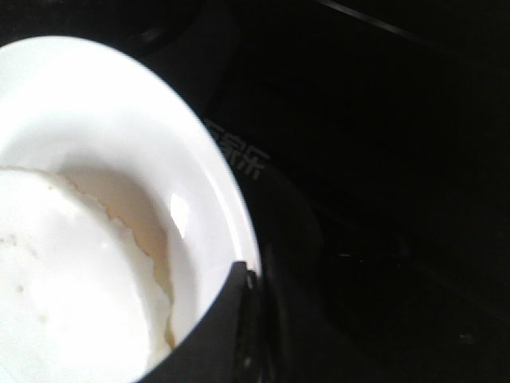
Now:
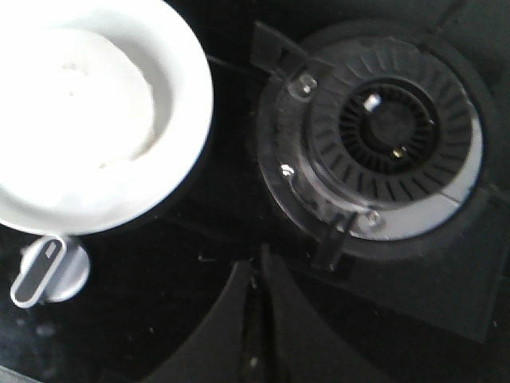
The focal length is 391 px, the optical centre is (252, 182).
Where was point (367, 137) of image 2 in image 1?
out of view
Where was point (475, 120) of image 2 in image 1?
out of view
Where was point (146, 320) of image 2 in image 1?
out of view
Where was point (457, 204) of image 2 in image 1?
out of view
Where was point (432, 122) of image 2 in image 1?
out of view
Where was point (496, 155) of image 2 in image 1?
out of view
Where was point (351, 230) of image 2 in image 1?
out of view
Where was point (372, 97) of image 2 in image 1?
out of view
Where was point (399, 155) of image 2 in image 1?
out of view
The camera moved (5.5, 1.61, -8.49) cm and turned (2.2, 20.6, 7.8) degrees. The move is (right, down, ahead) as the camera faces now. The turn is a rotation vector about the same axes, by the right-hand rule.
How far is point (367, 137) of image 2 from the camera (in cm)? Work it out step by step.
In image 1: out of view, so can't triangulate
Depth: about 26.5 cm
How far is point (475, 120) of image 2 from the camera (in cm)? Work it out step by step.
In image 1: out of view, so can't triangulate
Depth: about 29.5 cm
